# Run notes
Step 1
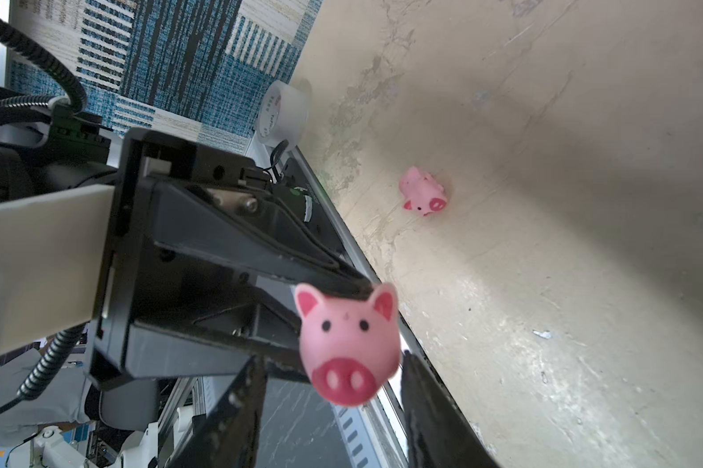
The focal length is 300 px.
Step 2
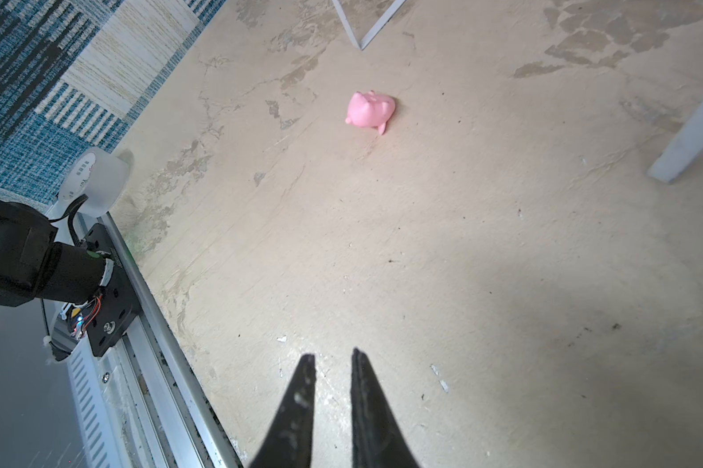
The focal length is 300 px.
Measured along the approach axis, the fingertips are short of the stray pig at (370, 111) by 0.208 metres.
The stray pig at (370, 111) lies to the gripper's right.
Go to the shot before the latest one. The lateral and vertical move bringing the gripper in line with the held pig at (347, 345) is 0.005 metres to the right and 0.015 metres up.
